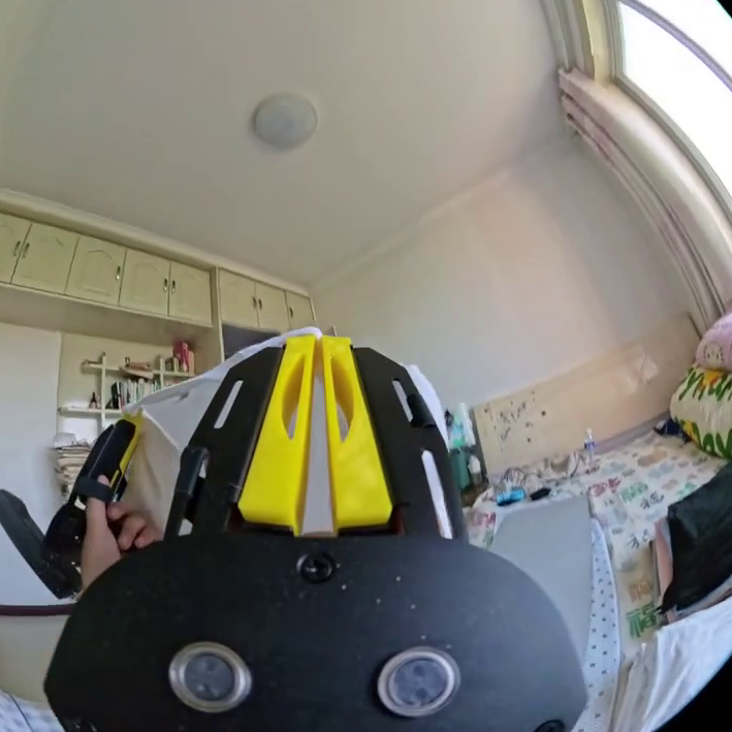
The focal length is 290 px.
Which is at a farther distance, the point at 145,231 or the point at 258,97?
the point at 145,231

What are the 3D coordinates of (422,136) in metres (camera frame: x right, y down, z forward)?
(0.711, -2.469, 2.614)

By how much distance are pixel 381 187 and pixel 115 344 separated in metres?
3.904

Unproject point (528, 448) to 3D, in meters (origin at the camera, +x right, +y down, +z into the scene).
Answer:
(1.783, 0.902, 2.927)

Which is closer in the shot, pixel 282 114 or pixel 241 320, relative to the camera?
pixel 282 114

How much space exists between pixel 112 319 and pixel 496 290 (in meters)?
4.572

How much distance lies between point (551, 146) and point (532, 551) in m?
4.602

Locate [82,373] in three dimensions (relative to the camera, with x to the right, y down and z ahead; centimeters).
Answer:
(-322.7, 14.3, 235.5)

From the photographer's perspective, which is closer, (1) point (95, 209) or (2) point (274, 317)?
(1) point (95, 209)

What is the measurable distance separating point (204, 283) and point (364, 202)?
2387mm

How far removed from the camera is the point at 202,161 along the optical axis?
7.055 feet

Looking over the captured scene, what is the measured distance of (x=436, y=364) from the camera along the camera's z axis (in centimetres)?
379.4

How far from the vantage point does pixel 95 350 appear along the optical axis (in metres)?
2.546

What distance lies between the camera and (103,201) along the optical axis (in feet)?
6.505

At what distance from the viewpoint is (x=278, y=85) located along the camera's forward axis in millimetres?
1692

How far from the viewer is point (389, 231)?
4.140 m

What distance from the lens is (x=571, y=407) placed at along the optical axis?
2.798 m

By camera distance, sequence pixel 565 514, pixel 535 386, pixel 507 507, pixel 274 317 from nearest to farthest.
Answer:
pixel 565 514 < pixel 507 507 < pixel 535 386 < pixel 274 317

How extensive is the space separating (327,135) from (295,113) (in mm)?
427

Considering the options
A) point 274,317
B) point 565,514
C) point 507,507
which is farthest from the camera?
point 274,317

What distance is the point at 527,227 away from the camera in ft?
10.600

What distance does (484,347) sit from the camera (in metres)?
3.477

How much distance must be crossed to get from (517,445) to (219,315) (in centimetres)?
386.2
